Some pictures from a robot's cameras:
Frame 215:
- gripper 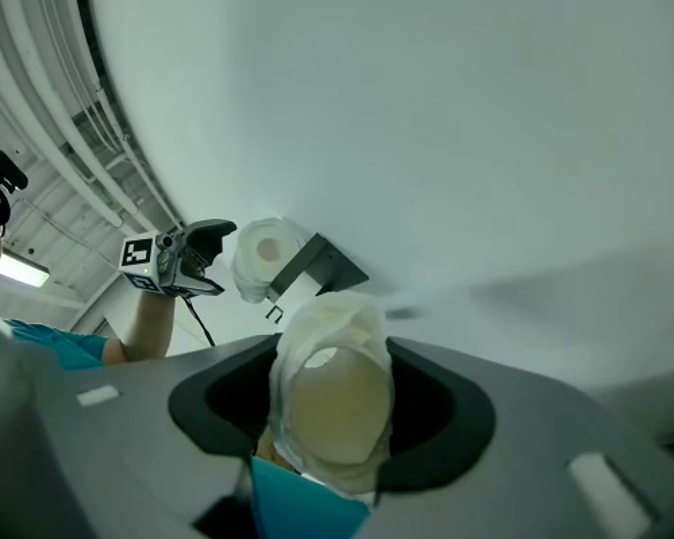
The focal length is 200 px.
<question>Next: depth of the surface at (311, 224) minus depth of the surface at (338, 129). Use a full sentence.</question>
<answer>The distance from the camera to the surface at (311, 224) exceeds that to the surface at (338, 129) by 13.0 cm.</answer>
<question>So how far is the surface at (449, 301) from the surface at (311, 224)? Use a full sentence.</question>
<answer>The vector from the surface at (449, 301) to the surface at (311, 224) has a length of 19.0 cm.</answer>
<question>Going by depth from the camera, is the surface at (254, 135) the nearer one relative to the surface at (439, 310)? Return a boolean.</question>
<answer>True</answer>
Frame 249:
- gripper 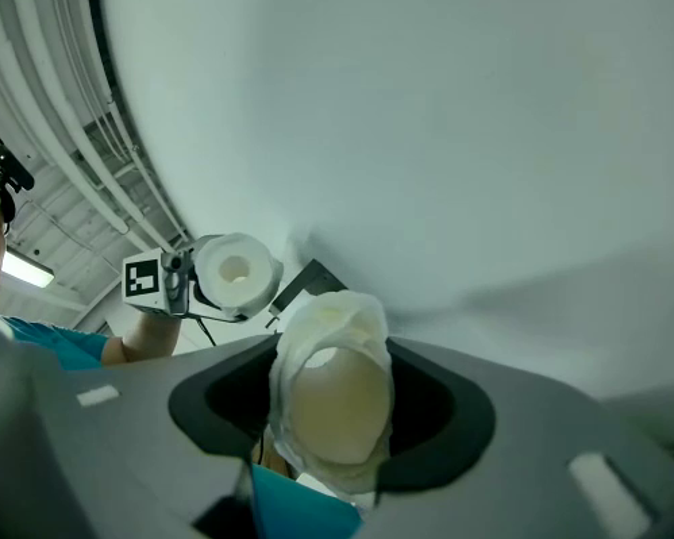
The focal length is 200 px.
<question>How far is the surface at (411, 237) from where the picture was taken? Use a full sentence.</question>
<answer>The surface at (411, 237) lies at roughly 16.9 cm from the camera.</answer>
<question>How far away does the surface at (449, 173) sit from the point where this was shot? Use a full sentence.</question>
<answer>Seen from the camera, the surface at (449, 173) lies at a depth of 11.0 cm.</answer>
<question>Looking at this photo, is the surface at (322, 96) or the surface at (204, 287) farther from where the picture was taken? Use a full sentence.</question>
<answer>Between the surface at (322, 96) and the surface at (204, 287), the object deeper in the scene is the surface at (204, 287).</answer>
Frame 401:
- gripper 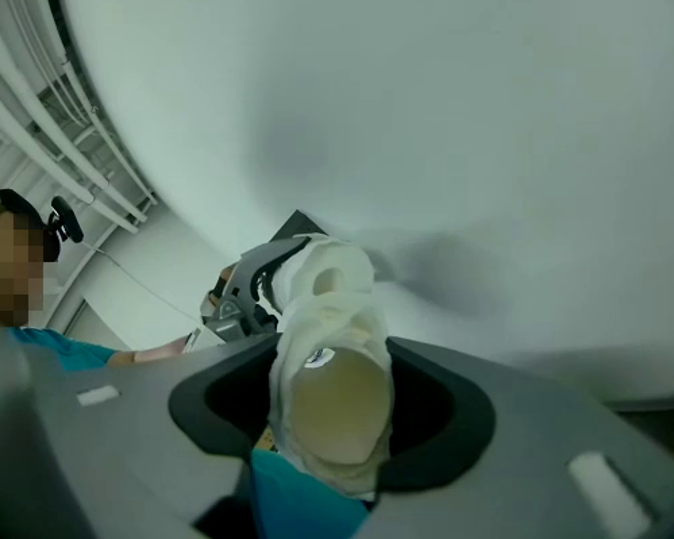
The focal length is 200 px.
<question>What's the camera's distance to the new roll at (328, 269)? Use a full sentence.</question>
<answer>The estimated depth of the new roll at (328, 269) from the camera is 21.0 cm.</answer>
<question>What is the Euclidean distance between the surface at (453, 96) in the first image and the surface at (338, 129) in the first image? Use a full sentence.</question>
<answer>Measured in 3D, the distance from the surface at (453, 96) in the first image to the surface at (338, 129) in the first image is 8.5 cm.</answer>
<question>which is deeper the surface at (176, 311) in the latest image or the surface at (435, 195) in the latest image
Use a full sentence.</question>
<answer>Ranking the surface at (176, 311) in the latest image and the surface at (435, 195) in the latest image by depth, the farther comes out as the surface at (176, 311) in the latest image.</answer>
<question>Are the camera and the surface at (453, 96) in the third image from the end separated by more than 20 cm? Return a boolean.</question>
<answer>False</answer>
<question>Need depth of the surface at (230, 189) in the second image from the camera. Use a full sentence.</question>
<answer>From where the picture was taken, the surface at (230, 189) in the second image is about 35.7 cm away.</answer>
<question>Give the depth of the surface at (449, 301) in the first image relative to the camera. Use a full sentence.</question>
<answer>The distance between the lens and the surface at (449, 301) in the first image is 20.6 cm.</answer>
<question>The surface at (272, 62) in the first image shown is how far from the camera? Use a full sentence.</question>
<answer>The picture puts the surface at (272, 62) in the first image shown at a depth of 11.0 cm.</answer>
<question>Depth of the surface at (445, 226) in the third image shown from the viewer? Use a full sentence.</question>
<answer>The surface at (445, 226) in the third image shown appears at a camera distance of 17.3 cm.</answer>
